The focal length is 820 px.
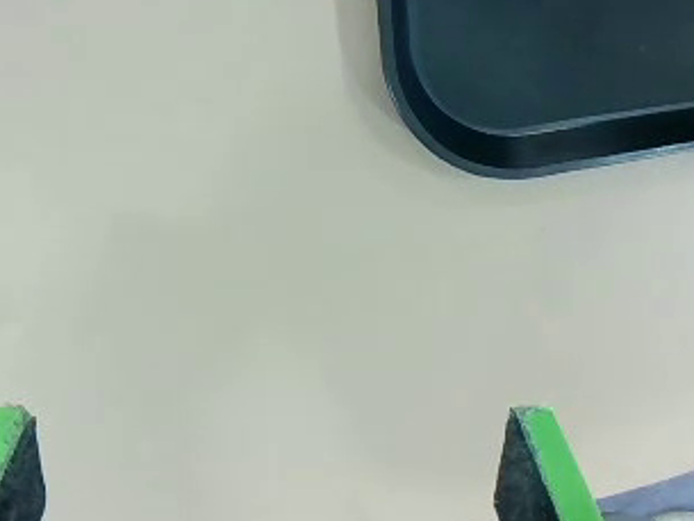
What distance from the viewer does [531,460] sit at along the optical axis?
11.7 centimetres

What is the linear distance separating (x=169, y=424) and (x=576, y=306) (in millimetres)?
198

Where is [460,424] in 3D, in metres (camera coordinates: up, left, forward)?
(-0.082, -0.057, 0.403)

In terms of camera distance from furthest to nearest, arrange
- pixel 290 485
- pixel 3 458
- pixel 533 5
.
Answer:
pixel 290 485 > pixel 533 5 > pixel 3 458

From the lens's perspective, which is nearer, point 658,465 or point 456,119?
point 456,119

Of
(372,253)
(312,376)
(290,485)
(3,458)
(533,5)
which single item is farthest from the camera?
(290,485)

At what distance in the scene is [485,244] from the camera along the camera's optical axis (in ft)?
1.157

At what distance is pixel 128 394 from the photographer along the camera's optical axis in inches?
14.01

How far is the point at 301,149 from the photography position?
314 millimetres

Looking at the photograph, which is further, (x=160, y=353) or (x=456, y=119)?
(x=160, y=353)

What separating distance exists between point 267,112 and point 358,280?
0.086 metres

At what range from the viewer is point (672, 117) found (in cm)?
33.3

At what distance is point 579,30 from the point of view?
30.8 centimetres

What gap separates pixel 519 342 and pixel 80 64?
0.766ft

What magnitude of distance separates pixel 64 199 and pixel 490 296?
189 mm

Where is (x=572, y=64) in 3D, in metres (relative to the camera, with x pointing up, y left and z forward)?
(0.077, -0.091, 0.314)

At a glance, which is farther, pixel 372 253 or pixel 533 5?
pixel 372 253

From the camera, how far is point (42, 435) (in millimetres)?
359

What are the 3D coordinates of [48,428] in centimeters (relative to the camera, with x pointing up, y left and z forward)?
(-8.0, 13.6, 35.8)

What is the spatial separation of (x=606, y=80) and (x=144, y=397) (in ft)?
0.794

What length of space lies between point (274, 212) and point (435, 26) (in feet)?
0.318

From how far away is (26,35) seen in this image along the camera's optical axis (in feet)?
0.888

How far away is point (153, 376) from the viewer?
0.354 m
